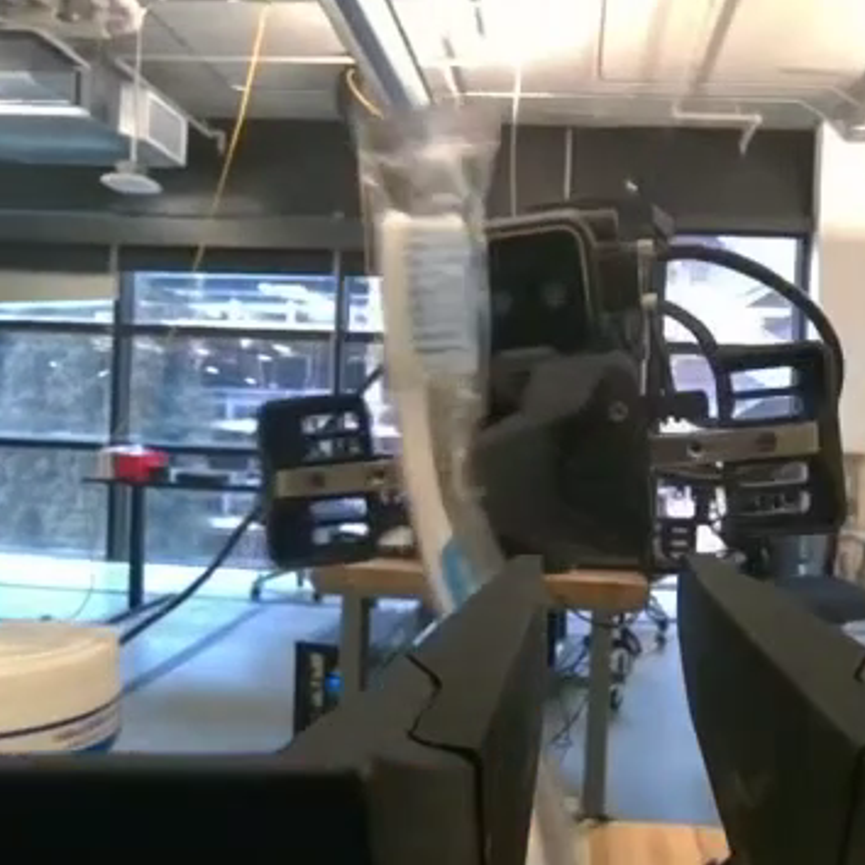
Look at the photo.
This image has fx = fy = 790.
How far is the wrapped toothbrush located at (423, 309) in front of your fingers, counting only the gripper's forward direction (mm)? Reply in plain English.
In the gripper's forward direction, the gap from the tips to the wrapped toothbrush located at (423, 309) measures 51 mm.
Operator question: is the wrapped toothbrush located at (423, 309) on the right of the gripper?
no
